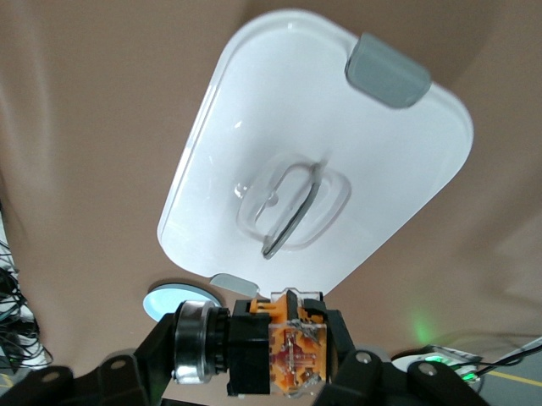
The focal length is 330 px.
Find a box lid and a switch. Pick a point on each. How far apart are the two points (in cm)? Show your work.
Box lid: pixel (254, 152), depth ≈ 30.3 cm
Switch: pixel (284, 347), depth ≈ 13.8 cm
Offset across the image ≈ 11.0 cm
Depth offset = 30.3 - 13.8 = 16.5 cm
Total distance = sqrt(offset across the image^2 + depth offset^2) = sqrt(11.0^2 + 16.5^2) = 19.8 cm
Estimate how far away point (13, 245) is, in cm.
67.4
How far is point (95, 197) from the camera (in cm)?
56.4
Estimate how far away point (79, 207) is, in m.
0.583
